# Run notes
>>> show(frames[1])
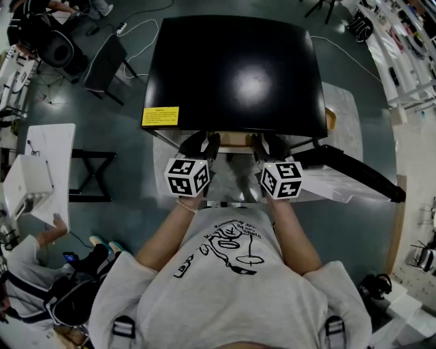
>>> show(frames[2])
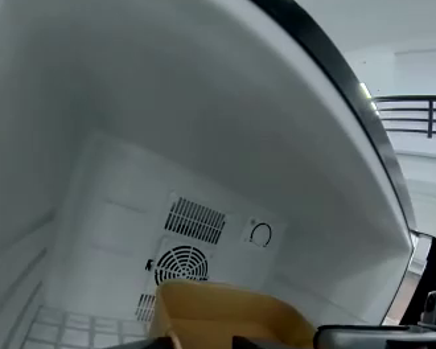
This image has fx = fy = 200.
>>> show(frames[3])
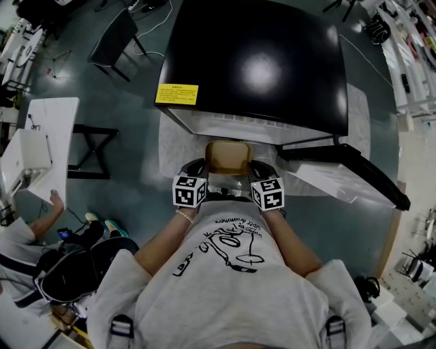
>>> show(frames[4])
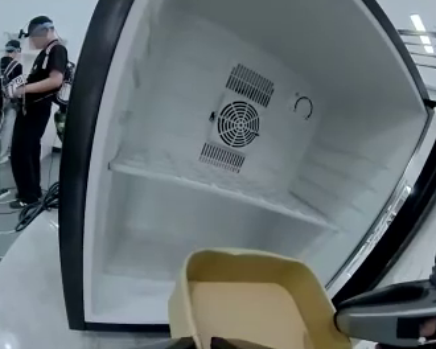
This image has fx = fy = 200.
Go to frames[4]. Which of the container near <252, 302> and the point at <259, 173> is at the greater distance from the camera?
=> I think the point at <259, 173>.
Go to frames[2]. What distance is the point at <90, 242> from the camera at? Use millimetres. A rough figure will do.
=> Estimated at 203 mm.
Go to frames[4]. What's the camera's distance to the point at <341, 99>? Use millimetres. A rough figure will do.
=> About 384 mm from the camera.
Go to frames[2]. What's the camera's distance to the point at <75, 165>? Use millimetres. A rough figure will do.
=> Roughly 195 mm.
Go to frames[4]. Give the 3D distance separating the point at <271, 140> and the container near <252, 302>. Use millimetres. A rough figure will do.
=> Approximately 323 mm.
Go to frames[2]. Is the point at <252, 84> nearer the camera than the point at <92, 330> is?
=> Yes
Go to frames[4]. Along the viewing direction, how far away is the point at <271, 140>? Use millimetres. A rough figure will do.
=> Somewhere near 410 mm.
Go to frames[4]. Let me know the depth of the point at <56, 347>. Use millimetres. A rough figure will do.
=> Estimated at 137 mm.
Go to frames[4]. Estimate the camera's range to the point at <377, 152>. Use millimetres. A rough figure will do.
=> 297 mm.
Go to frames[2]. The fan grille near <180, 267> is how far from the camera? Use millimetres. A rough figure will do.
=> It's 244 mm away.
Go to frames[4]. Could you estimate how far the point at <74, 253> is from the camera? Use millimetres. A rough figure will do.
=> Its depth is about 136 mm.
